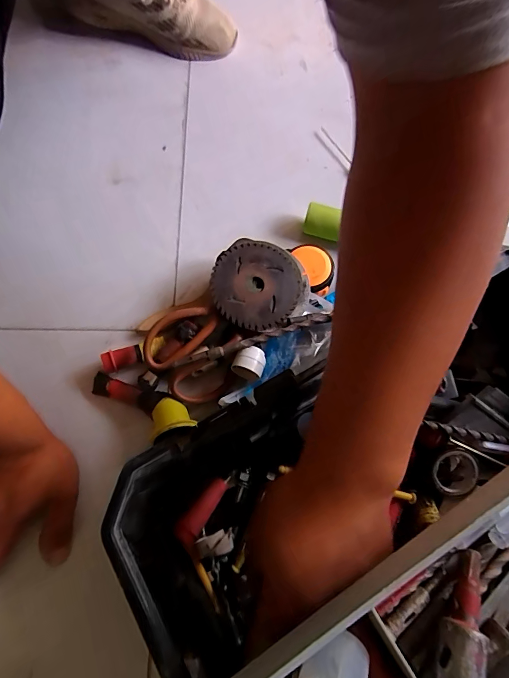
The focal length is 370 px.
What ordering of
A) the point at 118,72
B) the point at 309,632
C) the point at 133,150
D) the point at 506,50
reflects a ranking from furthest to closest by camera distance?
the point at 118,72, the point at 133,150, the point at 309,632, the point at 506,50

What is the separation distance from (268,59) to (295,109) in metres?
0.124

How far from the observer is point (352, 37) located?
18.8 centimetres

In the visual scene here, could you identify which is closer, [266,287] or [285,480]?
[285,480]

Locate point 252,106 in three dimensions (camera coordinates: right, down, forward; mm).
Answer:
(-3, -387, 611)

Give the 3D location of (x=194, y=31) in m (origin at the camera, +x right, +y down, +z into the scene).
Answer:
(-0.098, -0.499, 0.594)

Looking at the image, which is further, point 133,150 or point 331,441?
point 133,150

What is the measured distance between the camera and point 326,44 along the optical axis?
66.0cm

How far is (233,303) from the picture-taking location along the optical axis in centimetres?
41.6

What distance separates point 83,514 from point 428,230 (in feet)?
1.378

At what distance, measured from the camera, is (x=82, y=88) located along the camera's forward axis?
1.906 feet

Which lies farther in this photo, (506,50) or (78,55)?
(78,55)

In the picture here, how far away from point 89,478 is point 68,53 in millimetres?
665

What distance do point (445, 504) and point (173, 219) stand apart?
0.490 m

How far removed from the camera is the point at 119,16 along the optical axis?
0.592m

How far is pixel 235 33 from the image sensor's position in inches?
24.50

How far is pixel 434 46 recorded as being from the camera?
0.541 ft

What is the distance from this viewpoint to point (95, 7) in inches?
23.05

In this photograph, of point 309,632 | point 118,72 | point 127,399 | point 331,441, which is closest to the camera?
point 309,632

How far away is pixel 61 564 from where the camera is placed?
1.202ft

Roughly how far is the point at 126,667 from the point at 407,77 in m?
0.505

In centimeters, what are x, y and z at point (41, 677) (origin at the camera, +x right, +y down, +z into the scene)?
(-19.8, 31.5, 34.0)

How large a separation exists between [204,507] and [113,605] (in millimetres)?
136
